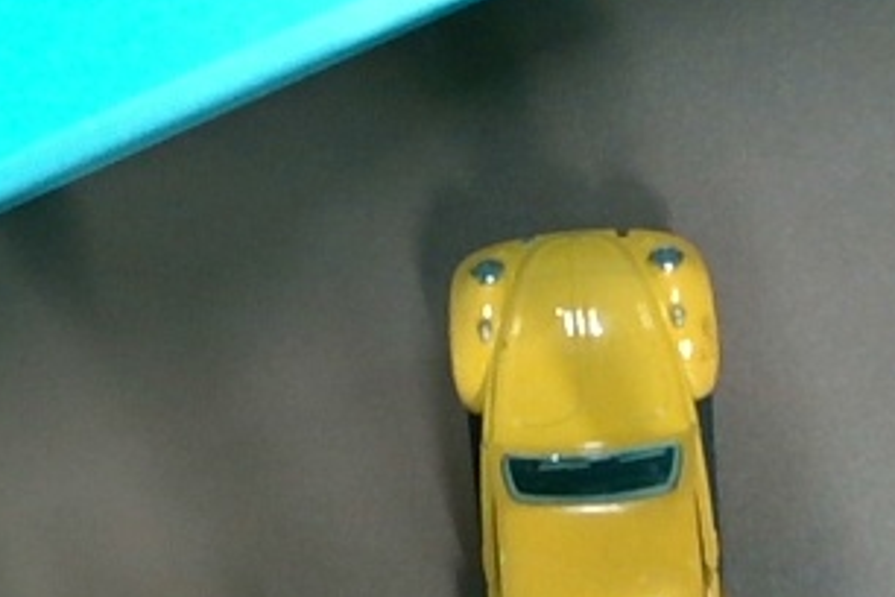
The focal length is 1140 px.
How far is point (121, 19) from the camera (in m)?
0.21
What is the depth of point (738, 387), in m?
0.22
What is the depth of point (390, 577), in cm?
23.0
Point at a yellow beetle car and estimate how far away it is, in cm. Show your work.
Position in the image: (583, 335)
Endpoints: (482, 513), (712, 502)
Apparent span = √((712 - 482)² + (513 - 502)²) = 230 px
Actual span ≈ 4.0 cm
Distance from the camera = focal length · actual span / apparent span = 1140 · 4.0 / 230 = 19.8 cm
